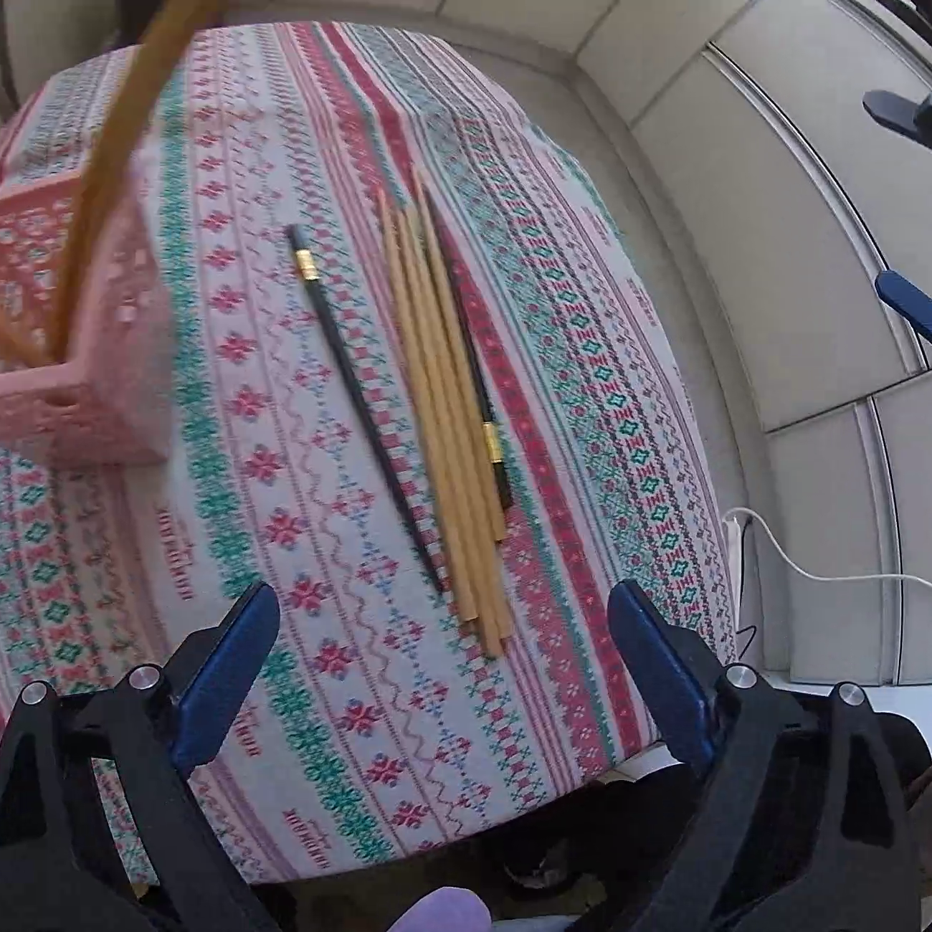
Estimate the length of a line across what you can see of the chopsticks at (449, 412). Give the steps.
Physical size ≈ 3.2 cm
Edge pixels: (416, 419), (480, 406)
Apparent size = √((480 - 416)² + (419 - 406)²) = 65 px
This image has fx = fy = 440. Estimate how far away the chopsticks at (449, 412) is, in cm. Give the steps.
Distance from the camera = focal length × physical size / apparent size = 440 × 3.2 / 65 = 21.7 cm
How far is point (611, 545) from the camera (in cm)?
22.3
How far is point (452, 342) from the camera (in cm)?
21.4
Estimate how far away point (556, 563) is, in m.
0.21
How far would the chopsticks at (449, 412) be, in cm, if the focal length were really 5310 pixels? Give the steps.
Distance from the camera = focal length × physical size / apparent size = 5310 × 3.2 / 65 = 261.4 cm
